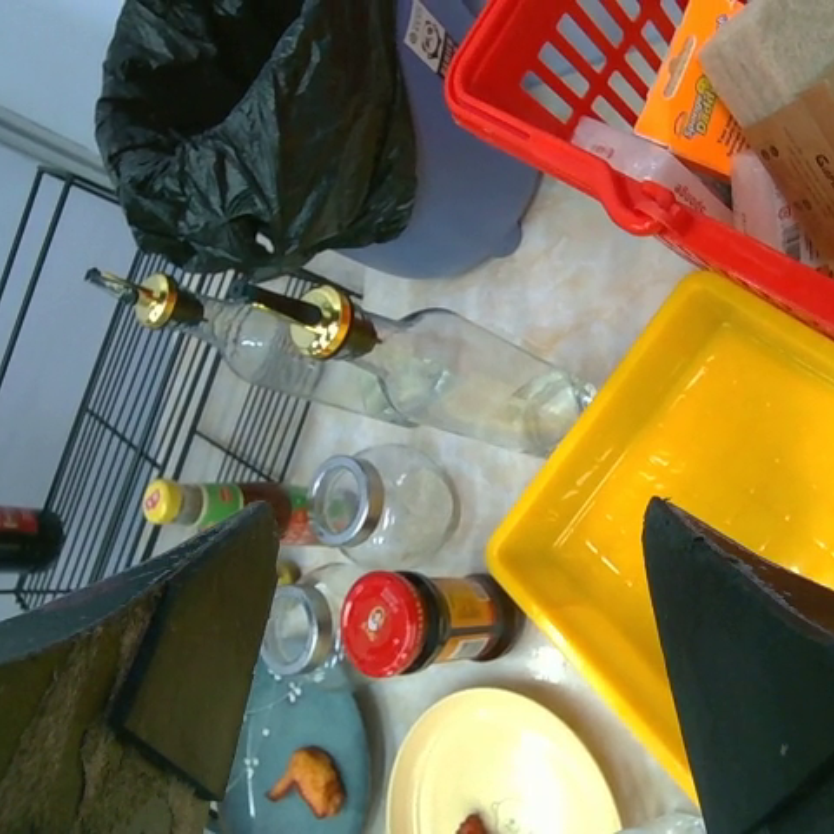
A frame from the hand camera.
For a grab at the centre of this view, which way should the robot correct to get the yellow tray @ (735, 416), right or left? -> Right
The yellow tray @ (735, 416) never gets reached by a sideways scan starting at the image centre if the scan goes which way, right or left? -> Left
